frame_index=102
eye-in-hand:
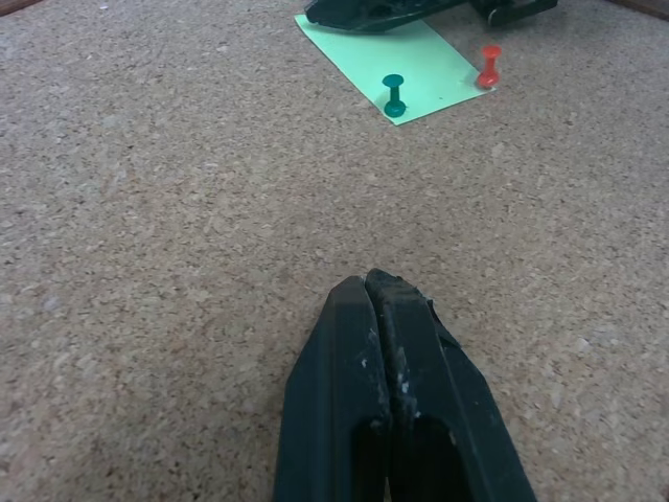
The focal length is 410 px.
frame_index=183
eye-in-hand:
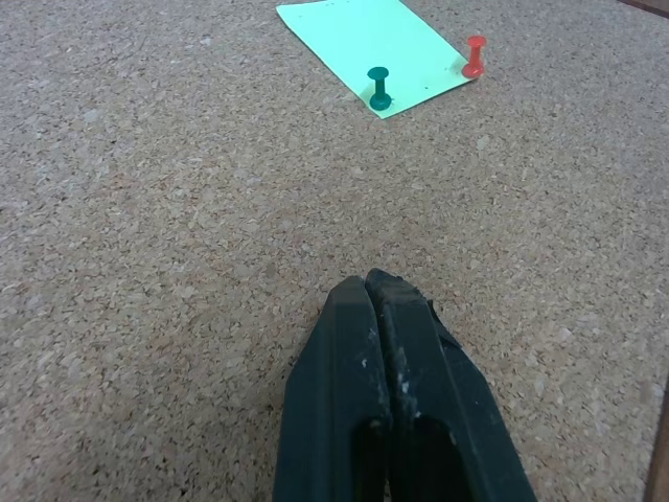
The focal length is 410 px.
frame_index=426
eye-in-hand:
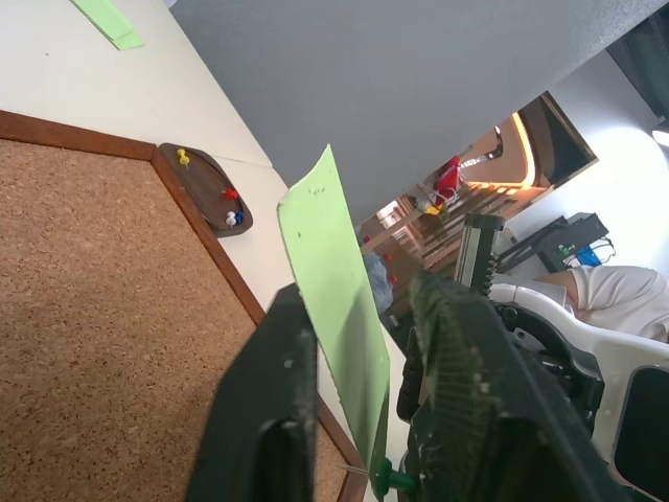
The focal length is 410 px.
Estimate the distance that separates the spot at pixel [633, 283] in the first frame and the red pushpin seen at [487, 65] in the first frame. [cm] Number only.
9.0

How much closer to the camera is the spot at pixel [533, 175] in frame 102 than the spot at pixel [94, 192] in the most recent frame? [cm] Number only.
9.6

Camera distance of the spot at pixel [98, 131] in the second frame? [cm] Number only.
12.8

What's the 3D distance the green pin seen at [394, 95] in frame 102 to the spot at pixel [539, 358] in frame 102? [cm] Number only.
9.4

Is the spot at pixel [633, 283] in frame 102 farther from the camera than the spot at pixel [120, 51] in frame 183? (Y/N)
N

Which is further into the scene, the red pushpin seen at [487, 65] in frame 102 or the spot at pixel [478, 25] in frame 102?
spot at pixel [478, 25] in frame 102

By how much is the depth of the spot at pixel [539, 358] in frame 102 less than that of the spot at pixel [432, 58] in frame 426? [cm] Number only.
59.3

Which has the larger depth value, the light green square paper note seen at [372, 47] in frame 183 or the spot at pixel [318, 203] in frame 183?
light green square paper note seen at [372, 47] in frame 183

